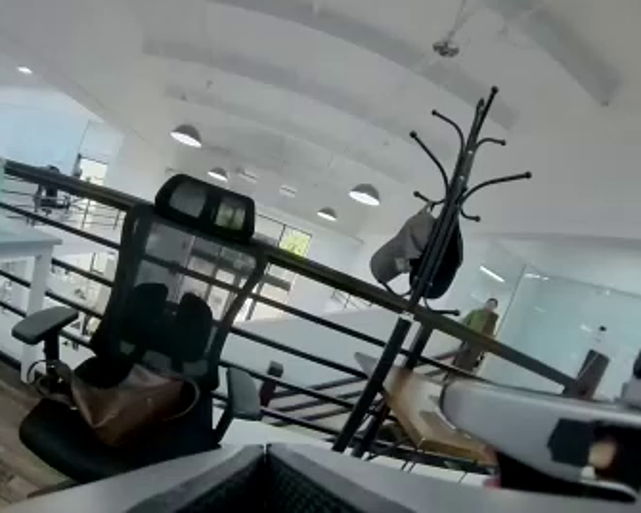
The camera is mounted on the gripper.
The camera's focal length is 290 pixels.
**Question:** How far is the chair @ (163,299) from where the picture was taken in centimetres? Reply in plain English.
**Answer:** Estimated at 85 cm.

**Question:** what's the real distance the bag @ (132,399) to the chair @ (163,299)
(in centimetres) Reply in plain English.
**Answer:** Straight line: 36 cm.

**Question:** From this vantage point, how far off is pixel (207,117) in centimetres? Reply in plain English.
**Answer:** About 480 cm from the camera.

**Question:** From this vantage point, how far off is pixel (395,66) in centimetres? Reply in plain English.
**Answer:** It's roughly 325 cm from the lens.

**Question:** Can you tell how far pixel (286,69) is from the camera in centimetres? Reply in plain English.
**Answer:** The depth is 378 cm.

